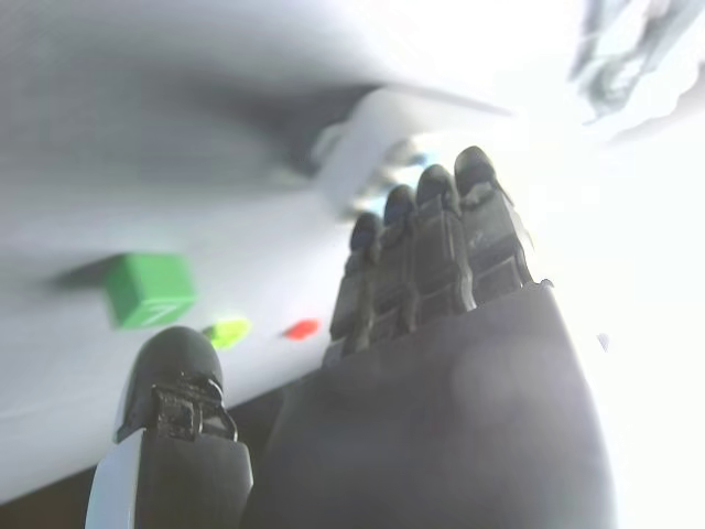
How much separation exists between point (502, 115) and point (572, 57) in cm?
5.0

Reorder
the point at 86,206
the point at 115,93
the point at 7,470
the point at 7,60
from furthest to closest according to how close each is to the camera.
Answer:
the point at 7,470, the point at 86,206, the point at 115,93, the point at 7,60

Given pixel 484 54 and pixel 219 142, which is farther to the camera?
pixel 484 54

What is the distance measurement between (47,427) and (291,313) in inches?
9.55

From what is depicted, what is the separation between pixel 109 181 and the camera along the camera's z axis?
137mm

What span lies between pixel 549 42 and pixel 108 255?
0.836 feet

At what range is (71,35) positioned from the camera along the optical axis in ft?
0.300

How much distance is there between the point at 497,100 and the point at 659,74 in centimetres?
8.9

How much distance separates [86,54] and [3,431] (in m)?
0.349

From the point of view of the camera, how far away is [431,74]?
0.173m

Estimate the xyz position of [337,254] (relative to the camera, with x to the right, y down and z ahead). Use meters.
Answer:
(-0.031, -0.018, 0.314)

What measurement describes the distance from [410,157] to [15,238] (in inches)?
6.44

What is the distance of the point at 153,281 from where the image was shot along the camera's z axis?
0.178m

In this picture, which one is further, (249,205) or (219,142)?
(249,205)

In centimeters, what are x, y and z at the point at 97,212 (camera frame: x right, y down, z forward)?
(-11.4, -2.6, 14.7)

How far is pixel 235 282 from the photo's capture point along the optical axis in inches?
10.39

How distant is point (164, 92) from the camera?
0.385ft

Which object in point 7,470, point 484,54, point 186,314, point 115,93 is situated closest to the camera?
point 115,93

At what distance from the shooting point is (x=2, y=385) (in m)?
0.224

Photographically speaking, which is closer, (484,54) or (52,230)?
(52,230)

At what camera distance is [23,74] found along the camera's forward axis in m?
0.093

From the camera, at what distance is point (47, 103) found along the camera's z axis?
102mm

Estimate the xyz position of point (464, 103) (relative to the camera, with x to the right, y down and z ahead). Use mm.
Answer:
(53, -99, 207)
